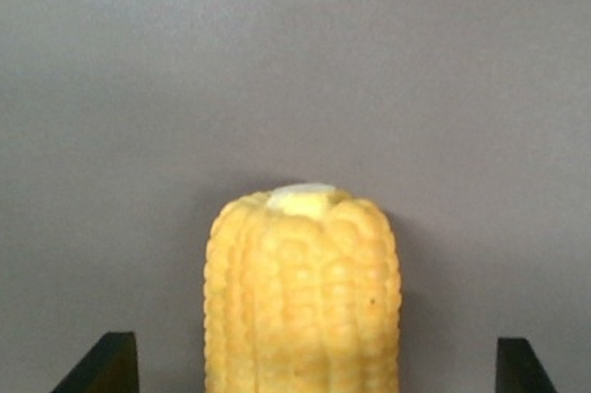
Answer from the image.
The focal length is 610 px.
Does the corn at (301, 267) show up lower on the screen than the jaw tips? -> no
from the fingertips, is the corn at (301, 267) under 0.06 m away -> yes
